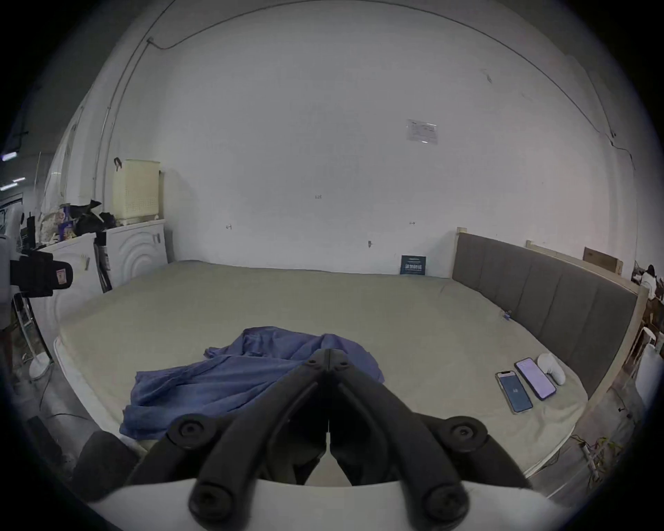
The vector from the surface at column 394, row 355 to the surface at column 441, row 191 has a length of 1.103 m.
Relative to the camera, the surface at column 167, row 247 is deeper than the surface at column 394, row 355 by 0.852 m.
From the camera's viewpoint, the farther of the surface at column 441, row 191 and the surface at column 167, row 244 is the surface at column 167, row 244.
The surface at column 167, row 244 lies at a distance from the surface at column 389, row 365 of about 1.862 m.
From the lens, the surface at column 489, row 162 is about 0.993 m away.
The depth of the surface at column 389, row 365 is 0.445 m.
